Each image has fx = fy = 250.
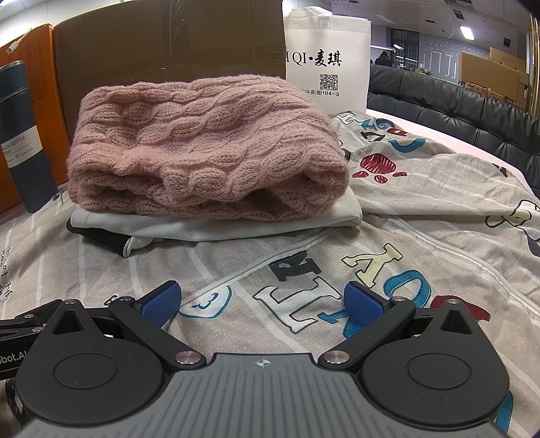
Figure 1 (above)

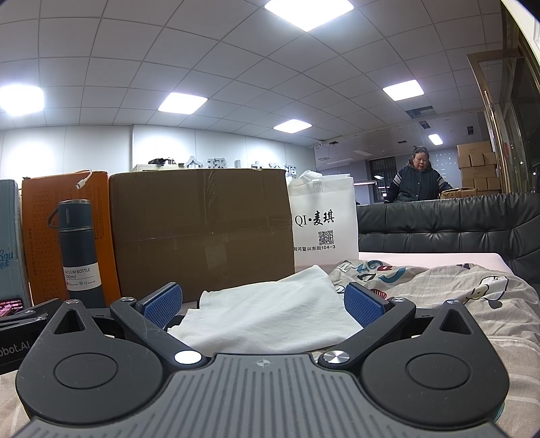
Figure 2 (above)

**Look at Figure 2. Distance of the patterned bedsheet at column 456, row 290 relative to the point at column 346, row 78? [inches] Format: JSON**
{"result_in": 135.7}

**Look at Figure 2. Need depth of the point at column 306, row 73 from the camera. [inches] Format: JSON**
{"result_in": 109.0}

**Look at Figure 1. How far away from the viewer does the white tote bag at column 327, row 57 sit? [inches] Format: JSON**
{"result_in": 18.2}

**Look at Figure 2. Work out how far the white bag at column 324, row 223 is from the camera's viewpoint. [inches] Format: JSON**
{"result_in": 27.7}

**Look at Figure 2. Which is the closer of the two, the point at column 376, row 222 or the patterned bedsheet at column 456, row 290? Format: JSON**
{"result": "patterned bedsheet at column 456, row 290"}

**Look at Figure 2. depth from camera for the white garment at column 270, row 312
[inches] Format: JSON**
{"result_in": 11.9}

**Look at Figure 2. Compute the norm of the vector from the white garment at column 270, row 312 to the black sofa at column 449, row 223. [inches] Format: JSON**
{"result_in": 56.1}

